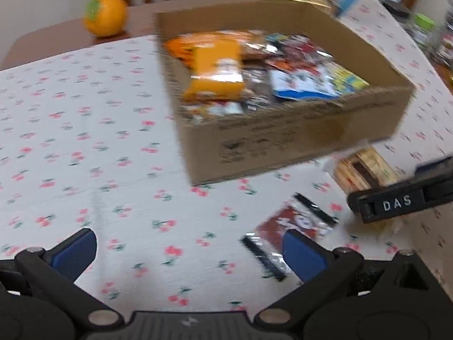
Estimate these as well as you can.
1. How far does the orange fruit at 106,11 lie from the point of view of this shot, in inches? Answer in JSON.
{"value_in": 17.1}
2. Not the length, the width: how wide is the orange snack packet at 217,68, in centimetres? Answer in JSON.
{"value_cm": 5.0}
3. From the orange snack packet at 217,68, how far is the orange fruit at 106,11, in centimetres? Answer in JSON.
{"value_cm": 28.0}
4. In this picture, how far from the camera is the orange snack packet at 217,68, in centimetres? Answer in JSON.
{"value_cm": 27.8}
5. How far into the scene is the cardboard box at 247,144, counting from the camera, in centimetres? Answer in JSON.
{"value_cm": 23.4}
